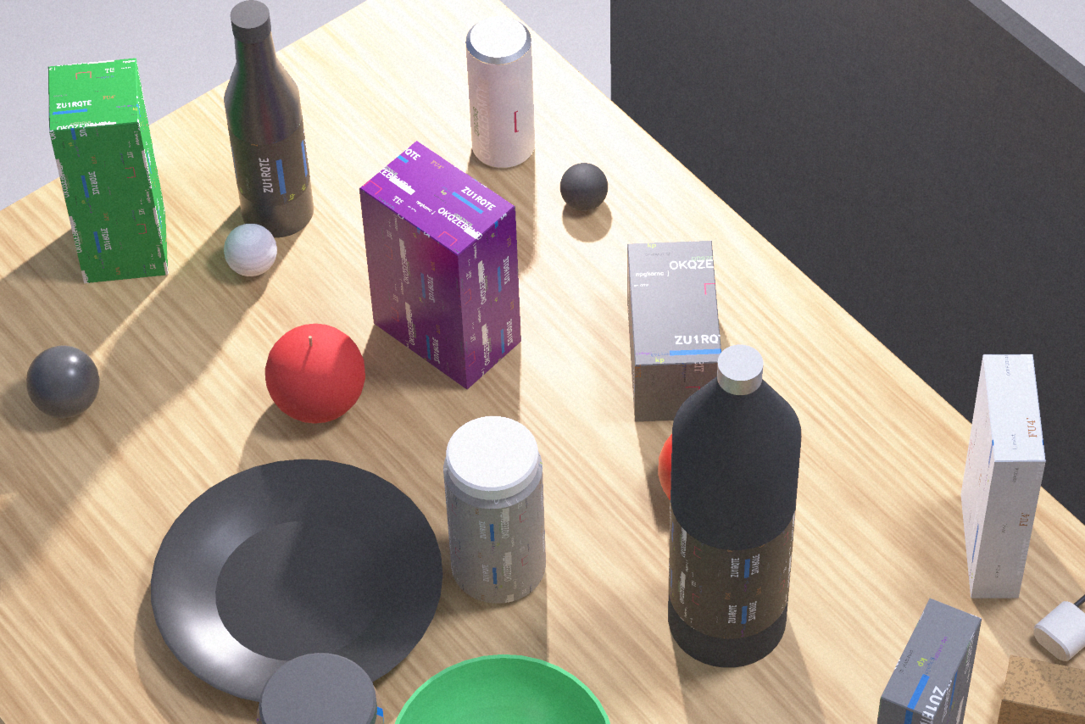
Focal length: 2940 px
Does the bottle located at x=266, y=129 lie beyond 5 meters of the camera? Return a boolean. False
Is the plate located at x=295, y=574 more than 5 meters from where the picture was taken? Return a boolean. False
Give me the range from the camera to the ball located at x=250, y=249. Maybe 2.36 meters.
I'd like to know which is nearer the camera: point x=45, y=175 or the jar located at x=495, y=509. The jar located at x=495, y=509 is closer to the camera.
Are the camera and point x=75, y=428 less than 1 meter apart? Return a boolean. False
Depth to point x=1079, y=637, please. The camera is 2.14 meters from point x=1079, y=637.
